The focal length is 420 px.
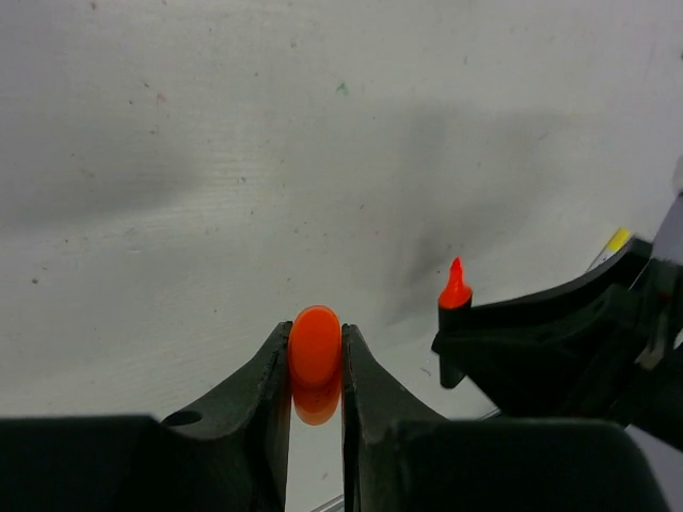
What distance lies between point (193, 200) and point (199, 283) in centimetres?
4.5

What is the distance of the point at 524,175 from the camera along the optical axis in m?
0.330

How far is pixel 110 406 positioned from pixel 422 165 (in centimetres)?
22.2

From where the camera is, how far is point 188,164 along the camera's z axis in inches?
7.06

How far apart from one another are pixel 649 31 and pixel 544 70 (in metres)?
0.134

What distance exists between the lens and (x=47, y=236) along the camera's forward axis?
0.161 meters

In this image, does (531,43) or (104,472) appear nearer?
(104,472)

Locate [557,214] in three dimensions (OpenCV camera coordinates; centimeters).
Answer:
(19.9, -4.2, 39.4)

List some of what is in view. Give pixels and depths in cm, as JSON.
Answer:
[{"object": "chunky orange cap", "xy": [315, 346], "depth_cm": 12.1}]

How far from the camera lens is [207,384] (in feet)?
0.800

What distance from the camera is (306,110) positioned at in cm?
19.9

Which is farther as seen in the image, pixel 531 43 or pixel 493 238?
pixel 493 238

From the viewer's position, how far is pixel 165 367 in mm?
222

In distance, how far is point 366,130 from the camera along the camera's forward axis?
224 millimetres

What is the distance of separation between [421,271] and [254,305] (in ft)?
0.433

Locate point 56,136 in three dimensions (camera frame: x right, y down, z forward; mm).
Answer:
(-105, -44, 148)

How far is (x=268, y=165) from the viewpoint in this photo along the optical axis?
0.660ft

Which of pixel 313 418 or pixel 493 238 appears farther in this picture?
pixel 493 238
